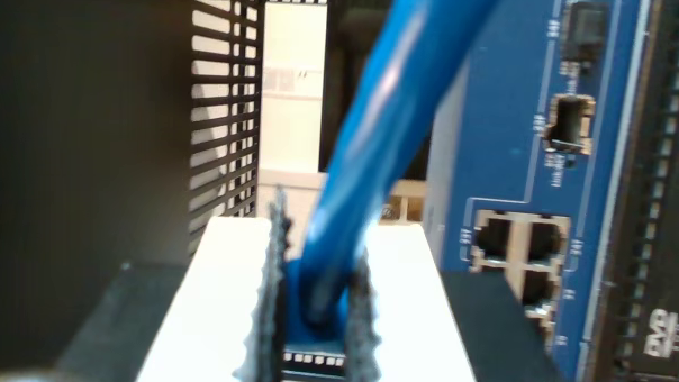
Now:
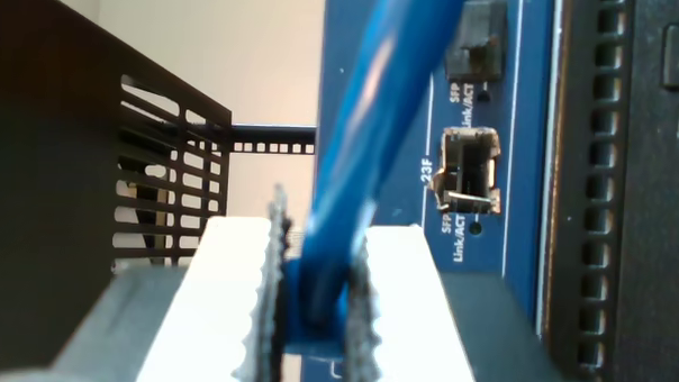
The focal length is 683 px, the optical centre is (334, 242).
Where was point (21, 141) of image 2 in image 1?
[134, 37]
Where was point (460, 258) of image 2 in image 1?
[557, 184]
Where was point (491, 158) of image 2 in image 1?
[584, 116]
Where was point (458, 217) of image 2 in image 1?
[559, 156]
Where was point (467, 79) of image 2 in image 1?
[575, 59]
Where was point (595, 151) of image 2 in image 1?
[660, 121]
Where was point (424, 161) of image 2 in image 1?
[536, 116]
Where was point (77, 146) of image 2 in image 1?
[166, 34]
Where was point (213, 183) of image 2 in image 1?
[249, 49]
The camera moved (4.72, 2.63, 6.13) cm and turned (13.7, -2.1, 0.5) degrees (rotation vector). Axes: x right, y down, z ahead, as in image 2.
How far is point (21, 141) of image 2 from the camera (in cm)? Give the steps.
Same point in image 1: (134, 37)
Lens distortion: small
Corrected for the turn = (134, 37) rotated by (-13.7, 2.1, -0.5) degrees = (167, 209)
Disparity in x = 167 − 21 = 146 px
Pixels from centre = 167 − 334 = -167 px
Depth = (focal length × move right − pixels from centre × move ahead) ÷ disparity = (683 × 4.72 − (-167) × 6.13) ÷ 146 = (3223.76 − (-1023.71)) ÷ 146 = 4247.47 ÷ 146 = 29.1 cm
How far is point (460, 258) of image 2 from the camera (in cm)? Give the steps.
Same point in image 1: (557, 184)
Lens distortion: small
Corrected for the turn = (557, 184) rotated by (-13.7, 2.1, -0.5) degrees = (587, 347)
Disparity in x = 587 − 460 = 127 px
Pixels from centre = 587 − 334 = 253 px
Depth = (focal length × move right − pixels from centre × move ahead) ÷ disparity = (683 × 4.72 − 253 × 6.13) ÷ 127 = (3223.76 − 1550.89) ÷ 127 = 1672.87 ÷ 127 = 13.2 cm
